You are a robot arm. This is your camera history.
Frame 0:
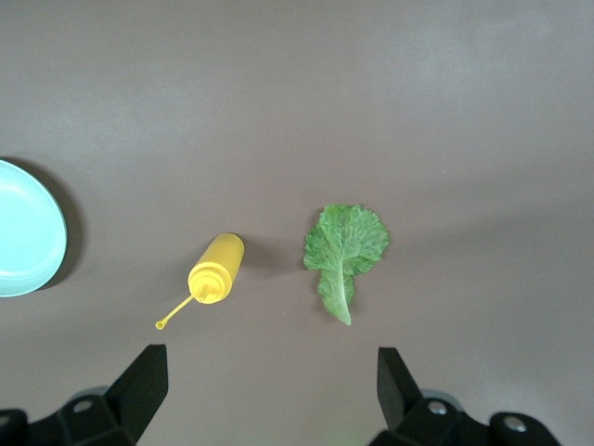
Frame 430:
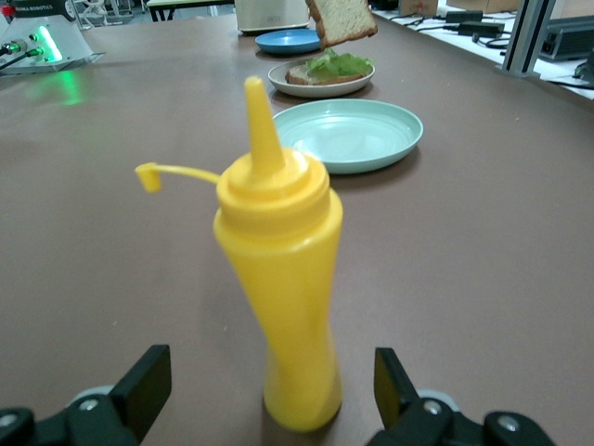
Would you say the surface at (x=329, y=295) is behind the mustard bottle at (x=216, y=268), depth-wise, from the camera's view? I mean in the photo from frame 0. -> Yes.
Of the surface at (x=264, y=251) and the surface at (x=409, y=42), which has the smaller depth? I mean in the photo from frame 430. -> The surface at (x=264, y=251).
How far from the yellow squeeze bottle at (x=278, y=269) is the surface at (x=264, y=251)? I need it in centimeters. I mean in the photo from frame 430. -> Approximately 0.9 centimetres.
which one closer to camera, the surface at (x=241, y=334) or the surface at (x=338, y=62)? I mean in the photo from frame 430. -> The surface at (x=241, y=334).
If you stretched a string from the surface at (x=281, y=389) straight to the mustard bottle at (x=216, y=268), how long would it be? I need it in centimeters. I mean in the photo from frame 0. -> Approximately 30.6 centimetres.
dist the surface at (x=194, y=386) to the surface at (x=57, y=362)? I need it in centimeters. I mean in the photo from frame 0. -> Approximately 21.9 centimetres.
